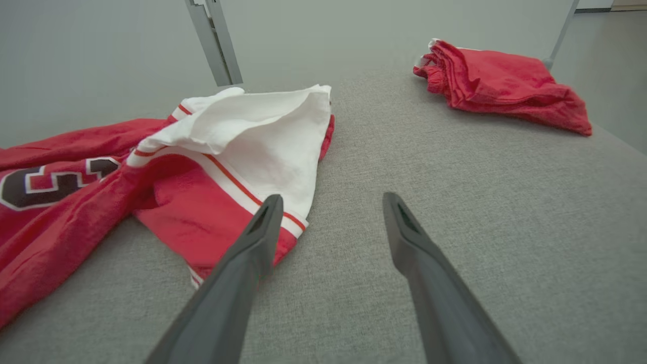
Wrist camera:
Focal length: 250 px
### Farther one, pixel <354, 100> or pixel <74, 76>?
pixel <74, 76>

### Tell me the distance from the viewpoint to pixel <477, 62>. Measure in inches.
10.8

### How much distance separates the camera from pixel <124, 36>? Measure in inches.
24.0

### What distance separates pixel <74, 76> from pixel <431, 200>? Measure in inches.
37.1

